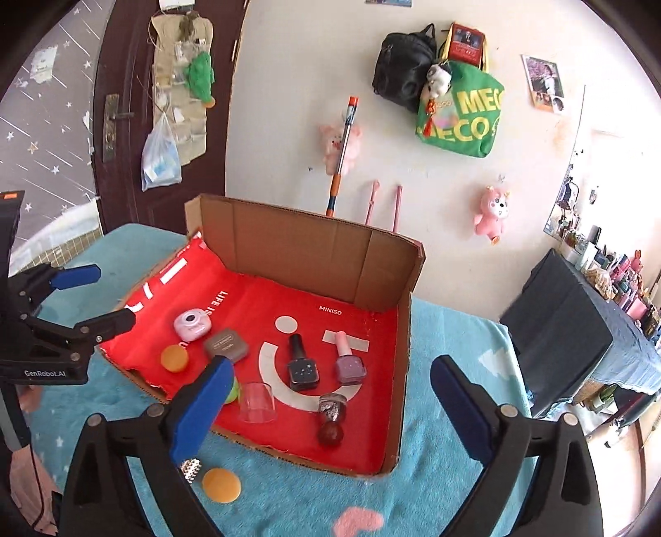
Judging by eye, the surface at x=193, y=230 is fourteen inches from the camera.
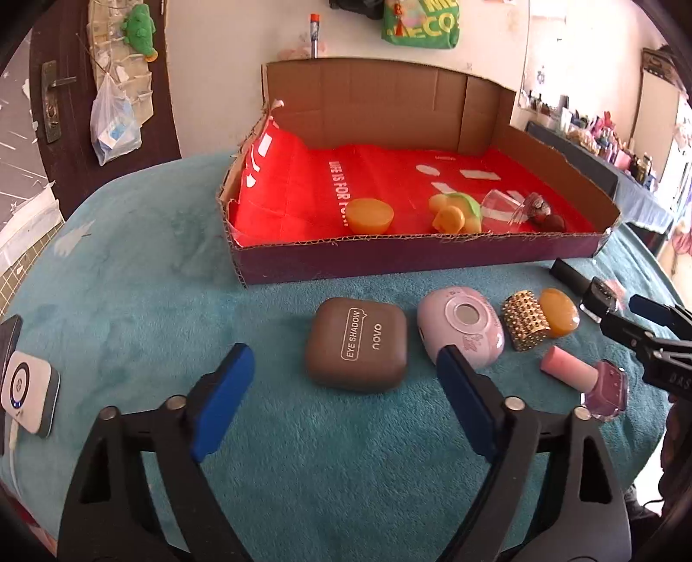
Judging by eye, the surface at x=341, y=435 is four inches from the camera.
